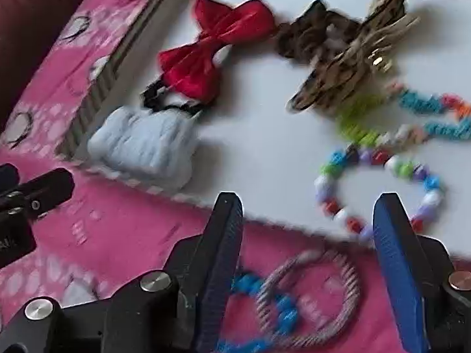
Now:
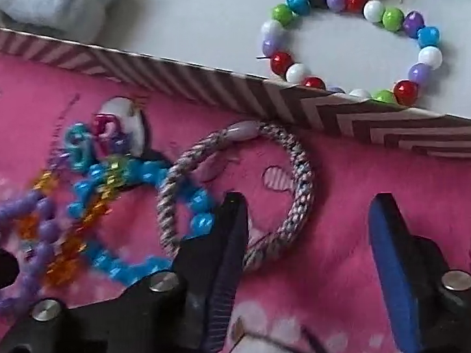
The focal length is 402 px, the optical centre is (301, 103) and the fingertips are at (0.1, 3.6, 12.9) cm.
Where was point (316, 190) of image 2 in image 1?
[360, 291]
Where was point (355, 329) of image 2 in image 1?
out of view
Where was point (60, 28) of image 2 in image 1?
[159, 178]
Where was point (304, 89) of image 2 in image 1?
[350, 234]
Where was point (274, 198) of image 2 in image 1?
[333, 297]
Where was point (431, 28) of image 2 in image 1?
[433, 176]
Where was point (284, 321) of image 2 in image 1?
out of view
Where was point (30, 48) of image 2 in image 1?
[129, 184]
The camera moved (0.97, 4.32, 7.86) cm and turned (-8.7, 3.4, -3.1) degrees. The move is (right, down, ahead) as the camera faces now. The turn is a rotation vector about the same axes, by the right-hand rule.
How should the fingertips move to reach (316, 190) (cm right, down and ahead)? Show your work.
Match in image 1: (360, 291)
Lens distortion: too large to triangulate
Depth ~ 14.2 cm
Right of the camera = (x - centre x) * depth / focal length = (316 - 301) * 14.2 / 402 = 0.5 cm
Down from the camera = (y - centre y) * depth / focal length = (190 - 103) * 14.2 / 402 = 3.1 cm
From the fingertips = (right, down, depth) - fingertips = (0.5, 3.1, 14.2) - (0.1, 3.6, 12.9) = (0.4, -0.5, 1.3) cm
Would closing now pinch that exact spot? maybe
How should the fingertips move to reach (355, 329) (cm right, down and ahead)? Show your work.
Match in image 1: out of view, so can't triangulate
Depth ~ 11.7 cm
Right of the camera ~ 1.8 cm
Down from the camera ~ 7.5 cm
From the fingertips = (right, down, depth) - fingertips = (1.8, 7.5, 11.7) - (0.1, 3.6, 12.9) = (1.7, 3.9, -1.2) cm
Would closing now pinch that exact spot? no
